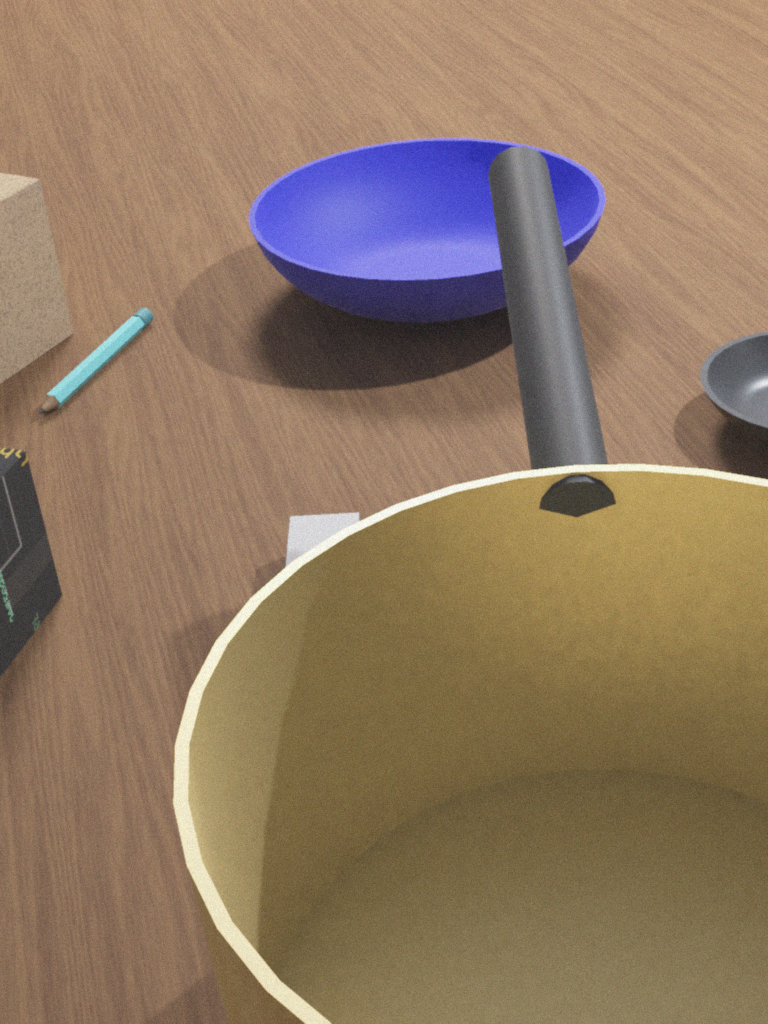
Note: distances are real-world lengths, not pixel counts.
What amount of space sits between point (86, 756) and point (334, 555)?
153 millimetres

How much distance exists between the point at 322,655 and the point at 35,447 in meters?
0.305

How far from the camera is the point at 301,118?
3.196 feet

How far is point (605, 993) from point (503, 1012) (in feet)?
0.092

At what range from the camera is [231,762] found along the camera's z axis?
1.115 feet

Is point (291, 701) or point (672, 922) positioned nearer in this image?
point (291, 701)

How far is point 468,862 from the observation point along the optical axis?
1.361ft

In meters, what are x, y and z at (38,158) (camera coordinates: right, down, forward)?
(-0.233, -0.239, 0.944)

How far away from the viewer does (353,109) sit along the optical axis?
98.2 cm

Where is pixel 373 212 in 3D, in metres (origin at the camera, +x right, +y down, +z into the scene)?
(-0.006, -0.168, 0.787)

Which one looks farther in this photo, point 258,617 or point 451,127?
point 451,127

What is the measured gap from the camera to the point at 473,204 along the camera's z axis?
78.6 centimetres

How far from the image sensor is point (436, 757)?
42.4 centimetres

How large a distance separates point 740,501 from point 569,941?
131 mm

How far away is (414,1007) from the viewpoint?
0.375 m

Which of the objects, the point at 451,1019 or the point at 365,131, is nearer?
the point at 451,1019

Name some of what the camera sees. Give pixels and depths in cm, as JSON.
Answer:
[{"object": "pencil", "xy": [96, 360], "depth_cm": 68.5}]

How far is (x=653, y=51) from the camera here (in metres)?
1.042
